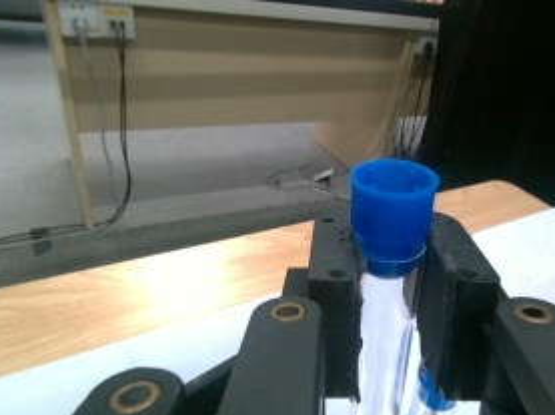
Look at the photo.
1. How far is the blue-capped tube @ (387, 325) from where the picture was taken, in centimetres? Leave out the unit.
9.8
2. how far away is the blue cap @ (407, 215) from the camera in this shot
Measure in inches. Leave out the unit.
3.6
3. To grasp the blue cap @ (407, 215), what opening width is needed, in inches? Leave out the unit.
0.7
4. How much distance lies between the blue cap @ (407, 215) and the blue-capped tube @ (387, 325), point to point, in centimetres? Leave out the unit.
2.6
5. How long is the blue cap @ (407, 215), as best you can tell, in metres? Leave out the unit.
0.027
